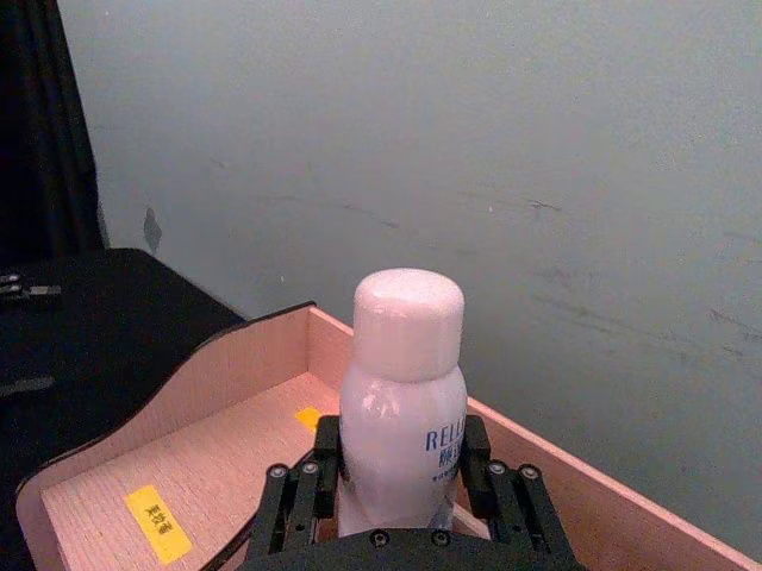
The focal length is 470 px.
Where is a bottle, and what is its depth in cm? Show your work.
Pixel: (403, 389)
Opposite edges: (341, 401), (466, 404)
Size in the image = √((466 - 341)² + (404 - 401)²) = 125 px
True size ≈ 3.8 cm
Distance = focal length × true size / size in the image = 470 × 3.8 / 125 = 14.3 cm
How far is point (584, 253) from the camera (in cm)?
28.0
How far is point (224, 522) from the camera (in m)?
0.229
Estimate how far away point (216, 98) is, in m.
0.506
